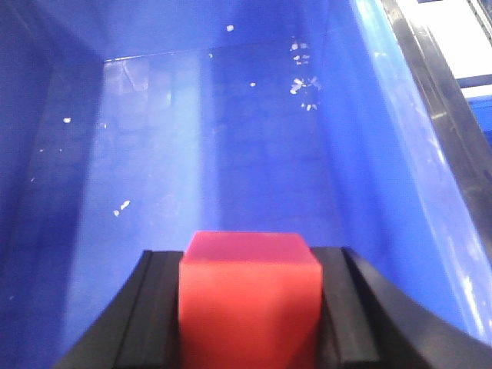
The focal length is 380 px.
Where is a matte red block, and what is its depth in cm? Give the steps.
Position in the image: (250, 286)
Opposite edges: (179, 300), (320, 300)
Apparent size = 320 - 179 = 141 px
True size: about 3.3 cm
Distance = focal length * true size / apparent size = 380 * 3.3 / 141 = 8.9 cm
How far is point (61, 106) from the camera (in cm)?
44.8
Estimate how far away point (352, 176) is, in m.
0.30
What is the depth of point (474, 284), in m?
0.15
